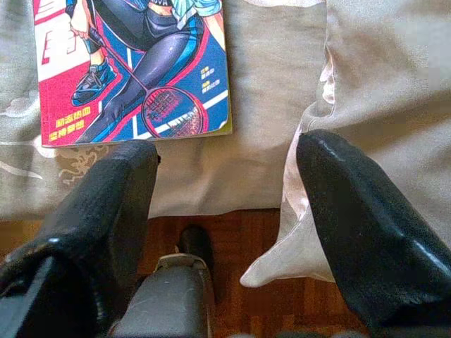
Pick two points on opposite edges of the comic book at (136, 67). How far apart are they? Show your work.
Actual size: about 15.4 cm
Opposite edges: (38, 74), (226, 61)
Apparent size = sqrt((226 - 38)^2 + (74 - 61)^2) = 188 px
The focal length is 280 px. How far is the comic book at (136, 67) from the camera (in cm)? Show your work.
Depth = focal length * actual size / apparent size = 280 * 15.4 / 188 = 22.9 cm
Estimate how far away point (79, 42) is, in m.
0.229
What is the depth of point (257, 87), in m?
0.228
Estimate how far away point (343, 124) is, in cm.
17.0
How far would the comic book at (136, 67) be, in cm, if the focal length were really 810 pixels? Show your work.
Depth = focal length * actual size / apparent size = 810 * 15.4 / 188 = 66.4 cm
